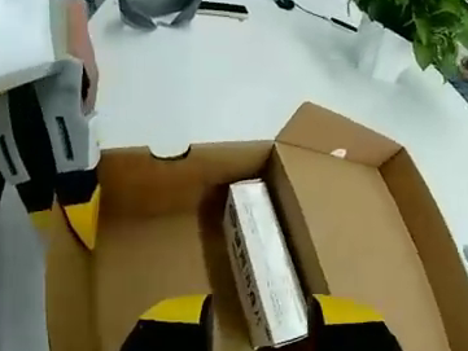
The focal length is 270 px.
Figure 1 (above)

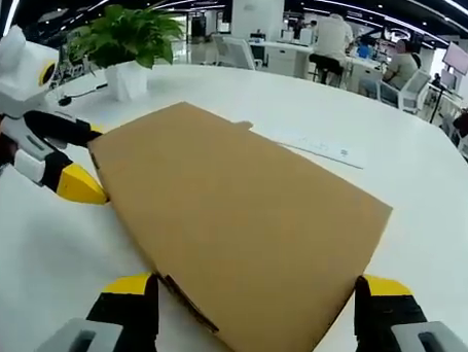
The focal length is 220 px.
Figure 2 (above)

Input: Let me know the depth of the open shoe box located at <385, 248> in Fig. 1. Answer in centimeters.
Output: around 18.9 cm
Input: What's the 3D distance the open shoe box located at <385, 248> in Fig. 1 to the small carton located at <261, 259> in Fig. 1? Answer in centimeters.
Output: around 10.6 cm
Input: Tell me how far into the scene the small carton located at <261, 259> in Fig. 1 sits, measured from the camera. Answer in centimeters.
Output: around 16.5 cm
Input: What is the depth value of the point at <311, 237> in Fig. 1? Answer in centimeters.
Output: around 15.4 cm
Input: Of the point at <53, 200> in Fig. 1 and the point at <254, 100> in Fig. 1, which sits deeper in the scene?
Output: the point at <254, 100> in Fig. 1
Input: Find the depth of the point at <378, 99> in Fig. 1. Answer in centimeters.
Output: around 47.4 cm
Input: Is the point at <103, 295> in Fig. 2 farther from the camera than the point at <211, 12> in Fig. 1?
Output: no
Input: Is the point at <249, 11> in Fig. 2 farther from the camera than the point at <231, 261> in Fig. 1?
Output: yes
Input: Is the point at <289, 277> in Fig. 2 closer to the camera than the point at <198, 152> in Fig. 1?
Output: yes
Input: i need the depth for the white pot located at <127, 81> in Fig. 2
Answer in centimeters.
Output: around 58.5 cm
